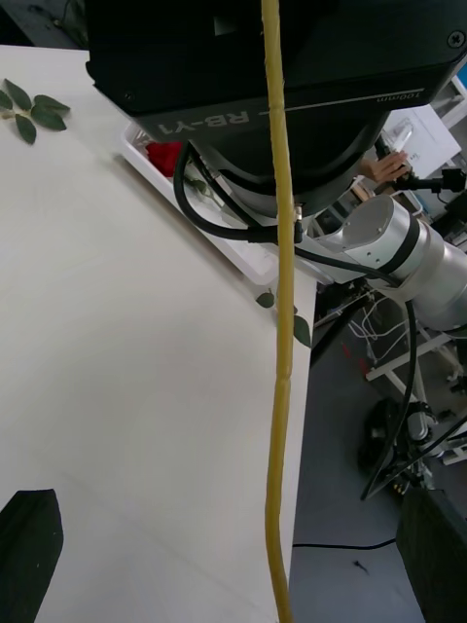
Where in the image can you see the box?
(226, 243)

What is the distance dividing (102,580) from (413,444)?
2343mm

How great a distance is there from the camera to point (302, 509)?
1.637 m

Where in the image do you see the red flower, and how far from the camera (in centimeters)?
(164, 155), 67.2 centimeters

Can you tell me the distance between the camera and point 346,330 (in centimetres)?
311.7

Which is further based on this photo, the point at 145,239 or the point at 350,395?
the point at 350,395

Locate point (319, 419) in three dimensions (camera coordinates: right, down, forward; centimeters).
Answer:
(48.9, 59.6, 211.4)

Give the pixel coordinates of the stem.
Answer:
(279,321)

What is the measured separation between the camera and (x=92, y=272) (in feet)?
1.508

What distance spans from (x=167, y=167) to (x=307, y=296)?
0.423 meters

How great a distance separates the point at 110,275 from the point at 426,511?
0.444m

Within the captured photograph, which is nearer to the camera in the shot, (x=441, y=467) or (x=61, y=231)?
(x=61, y=231)

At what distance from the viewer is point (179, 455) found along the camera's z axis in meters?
0.403

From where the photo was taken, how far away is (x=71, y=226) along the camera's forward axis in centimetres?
47.7

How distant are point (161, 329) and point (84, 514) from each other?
233 millimetres

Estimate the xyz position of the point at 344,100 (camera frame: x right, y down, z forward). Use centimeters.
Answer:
(3.4, -6.4, 11.5)

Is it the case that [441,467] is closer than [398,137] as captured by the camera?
No

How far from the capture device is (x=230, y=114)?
11.8cm

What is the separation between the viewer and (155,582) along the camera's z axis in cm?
31.6

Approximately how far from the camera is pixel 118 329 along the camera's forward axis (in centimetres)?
43.9
